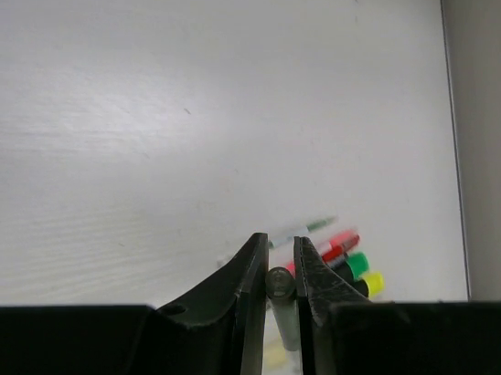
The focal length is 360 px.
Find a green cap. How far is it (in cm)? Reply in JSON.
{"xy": [358, 264], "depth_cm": 41.0}
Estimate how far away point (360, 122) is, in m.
0.448
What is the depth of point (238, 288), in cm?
8.9
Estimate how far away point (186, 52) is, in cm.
28.9
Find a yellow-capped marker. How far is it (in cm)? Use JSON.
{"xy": [370, 284], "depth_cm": 42.6}
